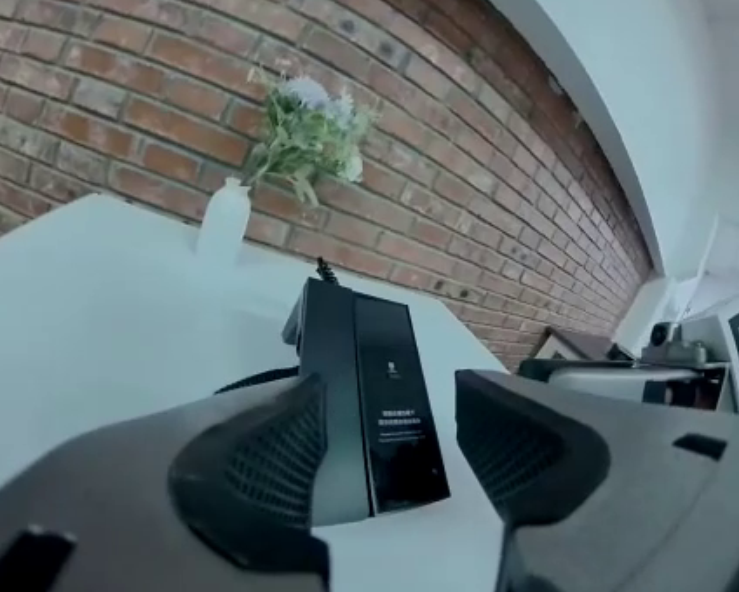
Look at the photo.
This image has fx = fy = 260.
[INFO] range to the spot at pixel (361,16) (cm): 31.2
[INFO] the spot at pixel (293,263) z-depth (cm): 50.7
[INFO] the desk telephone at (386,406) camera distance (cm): 21.1
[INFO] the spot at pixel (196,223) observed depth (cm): 43.2
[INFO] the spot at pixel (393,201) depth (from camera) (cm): 52.9
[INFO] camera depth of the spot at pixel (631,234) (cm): 101.8
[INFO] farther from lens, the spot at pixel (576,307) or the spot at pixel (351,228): spot at pixel (576,307)
